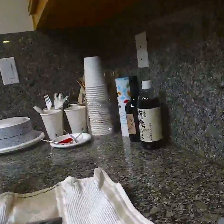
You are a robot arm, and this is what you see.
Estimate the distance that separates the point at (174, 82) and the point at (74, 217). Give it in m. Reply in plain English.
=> Taking depth into account, the point at (174, 82) and the point at (74, 217) are 0.455 m apart.
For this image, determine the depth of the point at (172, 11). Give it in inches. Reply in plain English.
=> Measured from the camera, the point at (172, 11) is 24.5 in away.
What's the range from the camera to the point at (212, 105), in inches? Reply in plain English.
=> The range from the camera to the point at (212, 105) is 21.1 in.
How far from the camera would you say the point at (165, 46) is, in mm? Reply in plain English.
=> Looking through the camera, the point at (165, 46) is about 682 mm away.
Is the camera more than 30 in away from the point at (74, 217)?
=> no
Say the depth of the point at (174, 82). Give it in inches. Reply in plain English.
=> The point at (174, 82) lies at roughly 26.3 in from the camera.
